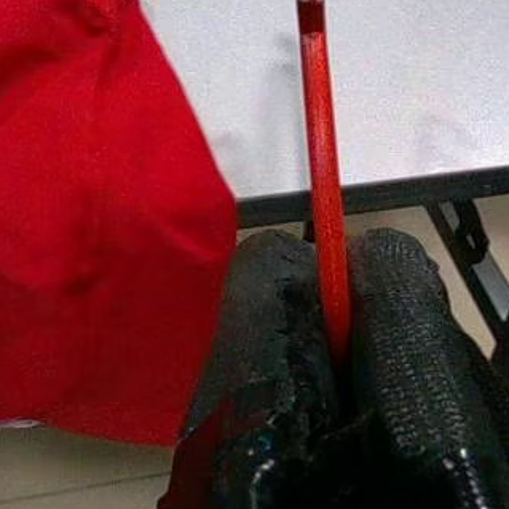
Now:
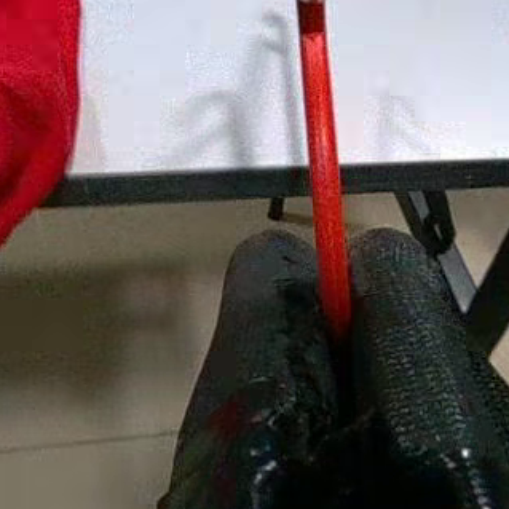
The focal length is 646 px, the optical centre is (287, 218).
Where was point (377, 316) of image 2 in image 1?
on the gripper
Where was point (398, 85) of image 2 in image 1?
[412, 98]
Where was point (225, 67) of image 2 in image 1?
[241, 97]
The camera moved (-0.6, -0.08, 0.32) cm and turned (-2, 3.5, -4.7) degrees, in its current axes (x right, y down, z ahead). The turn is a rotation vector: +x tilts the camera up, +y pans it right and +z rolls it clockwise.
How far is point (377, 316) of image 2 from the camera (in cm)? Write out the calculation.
In image 1: it moves with the camera, so can't triangulate
Depth by eye ≈ 6.8 cm
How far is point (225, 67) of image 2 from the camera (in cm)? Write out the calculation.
In image 1: (241, 97)
Lens distortion: small
With the camera's turn undone = (241, 97) rotated by (2, -3.5, 4.7) degrees = (212, 68)
Disparity in x = 212 - 225 = -13 px
Pixels from centre = 212 - 287 = -75 px
Depth = (focal length · move right - pixels from centre · move ahead) / disparity = (646 · (-0.6) - (-75) · 0.32) / (-13) = (-387.6 - (-24)) / (-13) = -363.6 / (-13) = 28.0 cm
